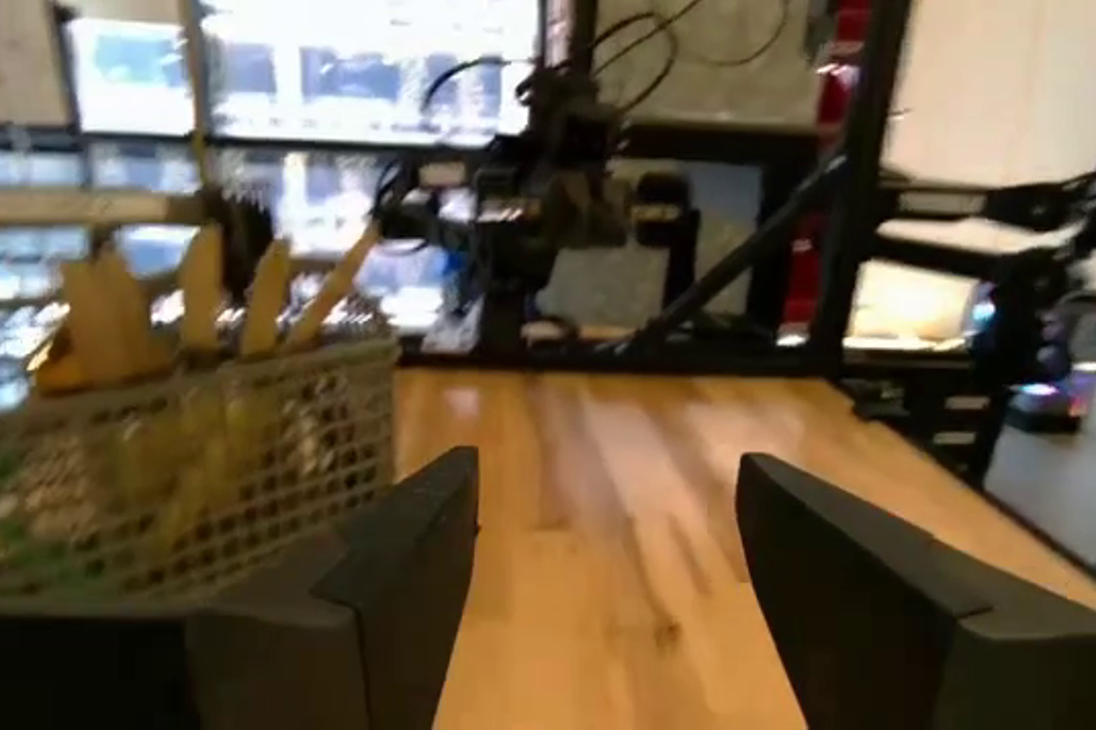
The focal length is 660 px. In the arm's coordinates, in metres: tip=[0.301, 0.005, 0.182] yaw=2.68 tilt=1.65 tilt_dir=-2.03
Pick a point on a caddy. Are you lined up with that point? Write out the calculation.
Caddy: at (146, 473)
Spot straight below the gripper: below the picture
Error right in the picture ≈ -0.190 m
Error up in the picture ≈ 0.171 m
Picture right, in the arm's axes = (cos(yaw), sin(yaw)) = (cos(2.68), sin(2.68)) = (-0.895, 0.445)
Picture up, in the arm's axes = (-sin(yaw), cos(yaw)) = (-0.445, -0.895)
Move = error right × picture right + error up × picture up = -0.190 × (-0.895, 0.445) + 0.171 × (-0.445, -0.895) = (0.094, -0.238) m
Target = tip + move = (0.301, 0.005) + (0.094, -0.238) = (0.395, -0.233) m
Distance to move = √(0.094² + (-0.238)²) = 0.256 m
Lined up (within 0.02 m)? 0.256 ≥ 0.02, so no
